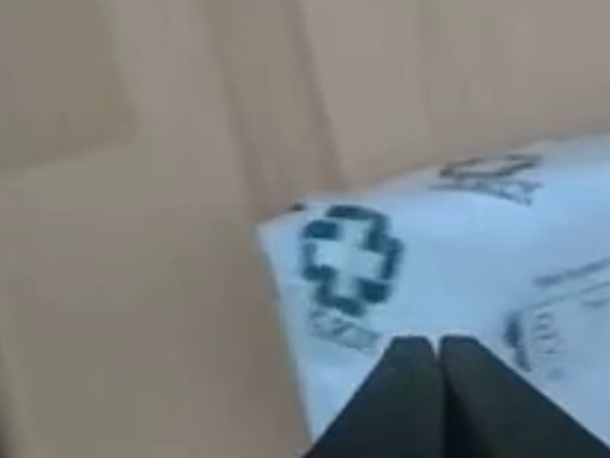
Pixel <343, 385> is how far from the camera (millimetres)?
197 mm

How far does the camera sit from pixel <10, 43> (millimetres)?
245 mm

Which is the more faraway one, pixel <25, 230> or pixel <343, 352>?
pixel <25, 230>

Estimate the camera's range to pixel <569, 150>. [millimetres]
224 mm

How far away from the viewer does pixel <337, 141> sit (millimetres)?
251 mm

